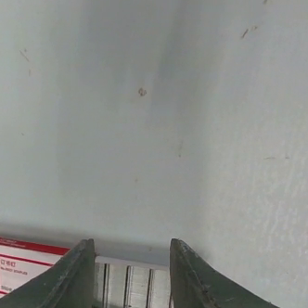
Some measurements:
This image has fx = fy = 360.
1. The red-and-white box at pixel x=19, y=265: nearer than 0.08 metres to the end effector's fingertips? (yes/no)
No.
